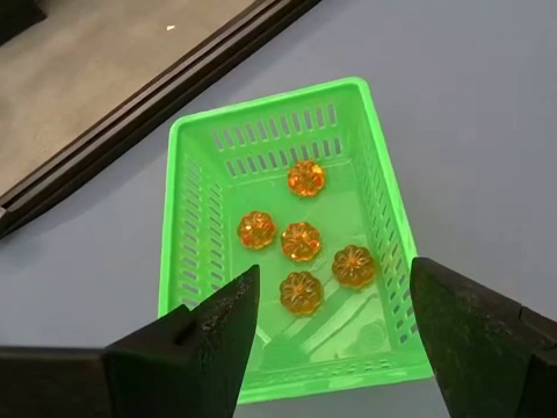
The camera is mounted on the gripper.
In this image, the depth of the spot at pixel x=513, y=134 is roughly 234 mm.
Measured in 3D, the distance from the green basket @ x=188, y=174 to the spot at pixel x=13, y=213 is 159 mm.
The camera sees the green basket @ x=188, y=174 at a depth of 219 mm.
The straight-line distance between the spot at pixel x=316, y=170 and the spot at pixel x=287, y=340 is 103 mm.
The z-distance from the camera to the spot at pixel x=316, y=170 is 237 mm.
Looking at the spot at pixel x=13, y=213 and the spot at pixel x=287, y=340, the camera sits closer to the spot at pixel x=287, y=340.
